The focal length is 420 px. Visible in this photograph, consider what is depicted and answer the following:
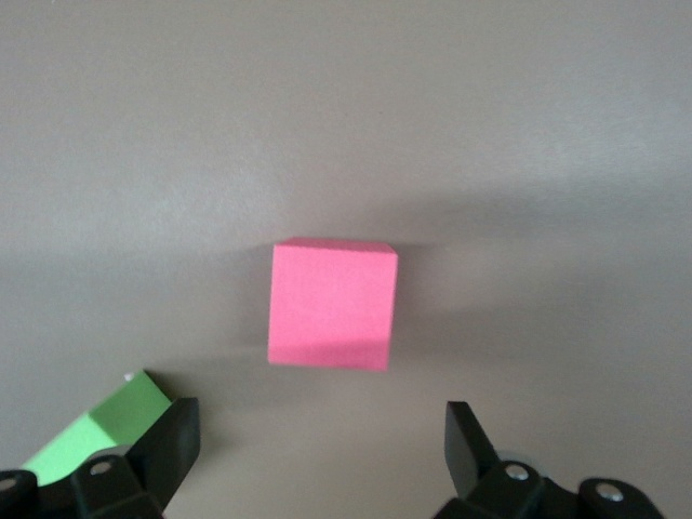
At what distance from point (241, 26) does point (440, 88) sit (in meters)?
0.123

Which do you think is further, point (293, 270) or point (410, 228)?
point (410, 228)

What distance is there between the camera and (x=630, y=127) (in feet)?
0.820

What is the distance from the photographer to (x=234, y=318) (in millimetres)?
268

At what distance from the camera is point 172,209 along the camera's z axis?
10.20 inches

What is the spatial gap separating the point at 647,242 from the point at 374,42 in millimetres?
207

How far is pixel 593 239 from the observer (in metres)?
0.259

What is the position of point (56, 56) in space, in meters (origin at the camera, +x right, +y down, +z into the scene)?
(-0.175, -0.124, 0.248)

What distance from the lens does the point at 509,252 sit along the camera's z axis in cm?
26.1

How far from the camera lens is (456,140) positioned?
252mm

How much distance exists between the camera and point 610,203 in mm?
256

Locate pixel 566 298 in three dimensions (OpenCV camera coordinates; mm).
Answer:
(137, 22, 264)

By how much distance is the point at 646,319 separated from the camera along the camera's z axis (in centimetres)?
26.5

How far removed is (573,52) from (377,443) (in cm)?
27.2

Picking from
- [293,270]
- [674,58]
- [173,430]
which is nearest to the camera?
[173,430]

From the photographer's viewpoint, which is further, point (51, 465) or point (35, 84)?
point (35, 84)

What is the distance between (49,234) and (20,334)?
0.070m

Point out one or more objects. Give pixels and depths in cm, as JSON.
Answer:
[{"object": "red block", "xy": [333, 305], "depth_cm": 20.7}, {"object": "green cube", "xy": [100, 434], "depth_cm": 21.5}]
